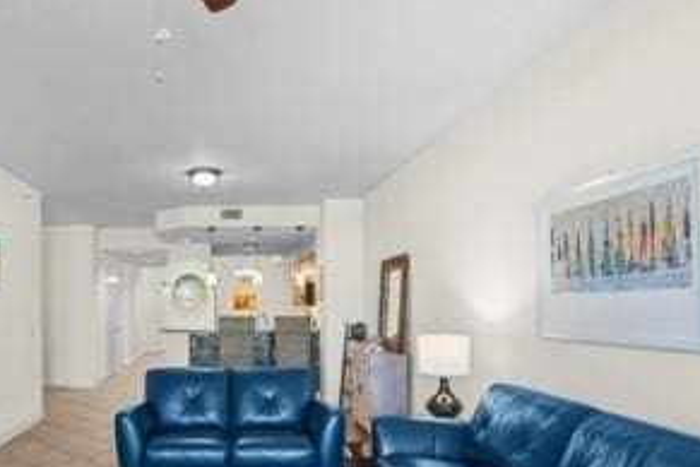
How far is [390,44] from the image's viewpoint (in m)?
3.17

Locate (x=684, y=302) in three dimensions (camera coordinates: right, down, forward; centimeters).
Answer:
(123, 31, 247)

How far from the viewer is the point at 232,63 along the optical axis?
10.3 feet

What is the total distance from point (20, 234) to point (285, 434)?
11.7ft

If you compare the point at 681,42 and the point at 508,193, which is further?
the point at 508,193

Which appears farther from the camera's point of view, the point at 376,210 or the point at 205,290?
the point at 205,290

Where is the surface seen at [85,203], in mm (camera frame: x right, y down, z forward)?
(-3410, -382, 6448)

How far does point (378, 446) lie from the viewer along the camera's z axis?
3177mm

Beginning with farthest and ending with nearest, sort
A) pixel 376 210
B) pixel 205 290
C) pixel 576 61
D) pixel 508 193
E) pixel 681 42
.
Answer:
1. pixel 205 290
2. pixel 376 210
3. pixel 508 193
4. pixel 576 61
5. pixel 681 42

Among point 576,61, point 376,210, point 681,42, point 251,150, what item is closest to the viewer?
point 681,42

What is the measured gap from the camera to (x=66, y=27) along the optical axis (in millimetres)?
2536

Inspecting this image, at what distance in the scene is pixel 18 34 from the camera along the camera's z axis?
2545mm

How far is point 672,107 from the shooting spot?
8.70 ft

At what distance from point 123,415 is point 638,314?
288cm

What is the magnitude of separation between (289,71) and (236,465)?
8.08ft

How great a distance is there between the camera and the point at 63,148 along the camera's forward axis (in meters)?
4.27

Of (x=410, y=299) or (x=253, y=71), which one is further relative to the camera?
(x=410, y=299)

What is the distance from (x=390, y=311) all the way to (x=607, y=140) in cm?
334

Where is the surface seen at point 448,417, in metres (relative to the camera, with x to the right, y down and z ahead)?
(0.66, 1.39, 4.15)

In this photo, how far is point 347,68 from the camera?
3404mm

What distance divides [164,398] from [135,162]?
2263 mm

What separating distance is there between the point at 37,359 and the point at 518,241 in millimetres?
4942

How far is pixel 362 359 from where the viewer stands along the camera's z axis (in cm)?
537
